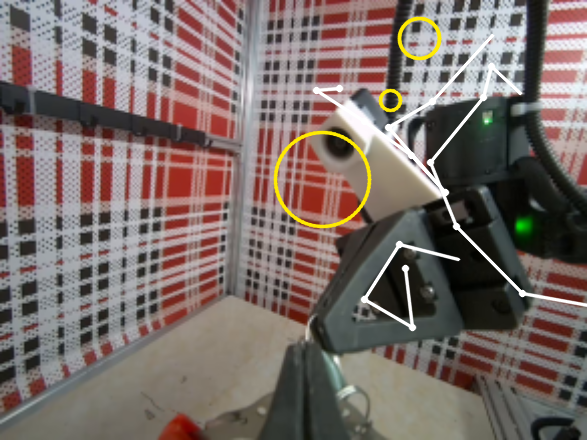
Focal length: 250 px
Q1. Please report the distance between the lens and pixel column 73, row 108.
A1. 0.390 m

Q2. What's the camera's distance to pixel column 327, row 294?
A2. 0.115 m

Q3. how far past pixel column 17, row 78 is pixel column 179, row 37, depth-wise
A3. 0.189 m

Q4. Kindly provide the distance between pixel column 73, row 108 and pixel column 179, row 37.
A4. 0.279 m

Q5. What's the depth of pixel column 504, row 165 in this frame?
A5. 0.176 m

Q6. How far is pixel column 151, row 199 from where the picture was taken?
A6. 0.583 m

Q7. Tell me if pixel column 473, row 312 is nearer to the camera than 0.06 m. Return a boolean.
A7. false

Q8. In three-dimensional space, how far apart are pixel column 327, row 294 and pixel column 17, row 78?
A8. 0.513 m

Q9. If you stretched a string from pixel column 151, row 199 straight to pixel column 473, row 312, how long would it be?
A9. 0.626 m

